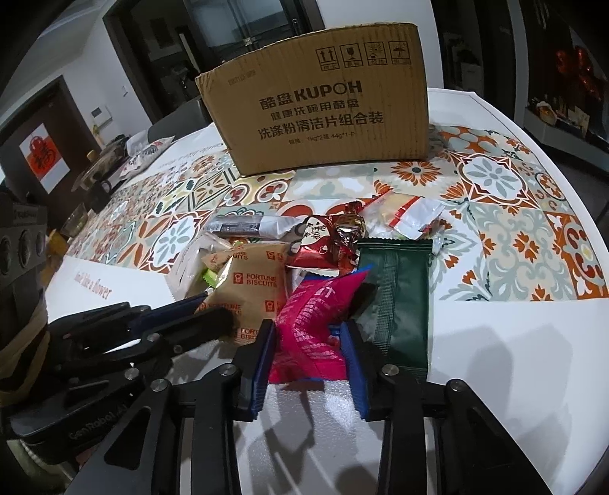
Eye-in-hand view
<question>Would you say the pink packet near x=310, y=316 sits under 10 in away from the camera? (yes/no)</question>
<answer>yes</answer>
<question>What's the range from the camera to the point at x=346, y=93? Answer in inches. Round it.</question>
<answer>The camera is 7 in from the point at x=346, y=93.</answer>
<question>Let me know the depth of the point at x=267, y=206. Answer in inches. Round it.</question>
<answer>9 in, roughly.</answer>
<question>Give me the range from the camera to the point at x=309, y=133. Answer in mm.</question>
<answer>Depth: 221 mm.</answer>
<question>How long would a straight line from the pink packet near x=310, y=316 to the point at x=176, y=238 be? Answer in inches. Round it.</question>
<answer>Around 9 in.</answer>
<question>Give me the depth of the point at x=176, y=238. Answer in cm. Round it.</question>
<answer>Around 26 cm.</answer>
